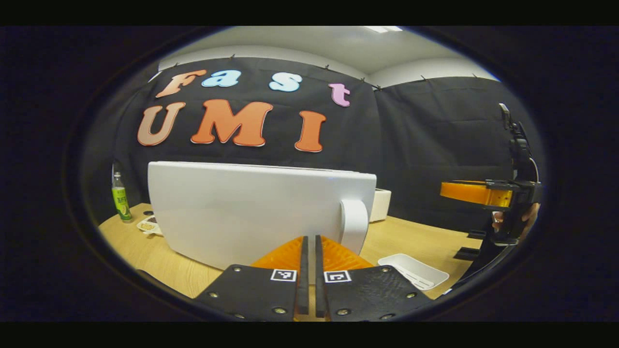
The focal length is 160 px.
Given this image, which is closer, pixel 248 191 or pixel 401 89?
pixel 248 191

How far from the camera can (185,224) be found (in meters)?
0.14

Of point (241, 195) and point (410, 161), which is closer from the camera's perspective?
point (241, 195)

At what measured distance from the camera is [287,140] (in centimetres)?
82.9

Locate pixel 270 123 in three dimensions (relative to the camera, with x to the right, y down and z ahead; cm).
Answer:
(-21.4, -33.6, 78.7)

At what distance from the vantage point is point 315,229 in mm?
153

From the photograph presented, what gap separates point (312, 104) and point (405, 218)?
3.369 feet

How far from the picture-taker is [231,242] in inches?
5.93

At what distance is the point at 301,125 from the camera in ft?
2.84

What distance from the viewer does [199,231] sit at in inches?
5.74

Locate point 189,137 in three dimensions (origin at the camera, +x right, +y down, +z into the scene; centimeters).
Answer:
(-61.4, -23.0, 59.1)

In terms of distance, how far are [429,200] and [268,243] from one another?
3.139 ft

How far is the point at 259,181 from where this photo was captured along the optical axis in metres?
0.14

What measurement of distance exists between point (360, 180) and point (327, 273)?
0.11 meters

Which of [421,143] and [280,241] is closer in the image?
[280,241]

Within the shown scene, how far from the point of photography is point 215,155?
664 mm

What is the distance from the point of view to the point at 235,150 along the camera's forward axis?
70.7cm

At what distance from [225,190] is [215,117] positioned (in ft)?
2.46

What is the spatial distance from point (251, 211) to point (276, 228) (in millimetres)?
33

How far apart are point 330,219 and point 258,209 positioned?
74 mm

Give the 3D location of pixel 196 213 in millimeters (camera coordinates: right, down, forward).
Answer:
(-133, 48, 142)
